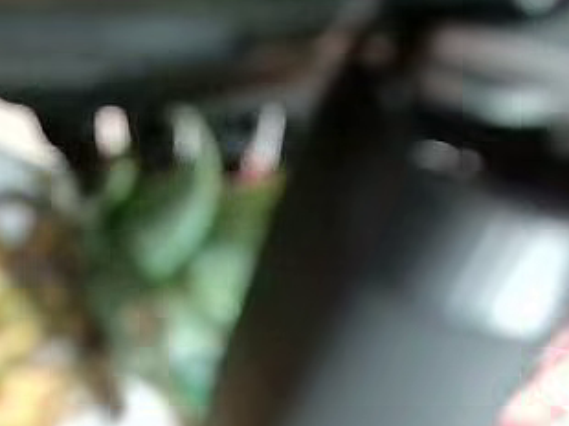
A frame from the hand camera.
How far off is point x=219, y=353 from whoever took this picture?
From the viewpoint of this photo, point x=219, y=353 is 7.5 centimeters away.
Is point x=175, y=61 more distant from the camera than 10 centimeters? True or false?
false
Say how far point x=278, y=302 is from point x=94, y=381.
Going straight from point x=278, y=302 to point x=94, y=381 covers 7.9 centimeters.
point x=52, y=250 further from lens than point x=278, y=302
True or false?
true
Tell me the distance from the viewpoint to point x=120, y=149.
The depth of point x=120, y=149 is 12.2 centimeters.
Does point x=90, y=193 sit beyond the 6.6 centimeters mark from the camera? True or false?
true
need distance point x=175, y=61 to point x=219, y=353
The real-world distance between point x=175, y=61 and point x=219, y=353 is approximately 3.9 centimeters.
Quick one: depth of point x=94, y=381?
The camera sees point x=94, y=381 at a depth of 12.1 centimeters.
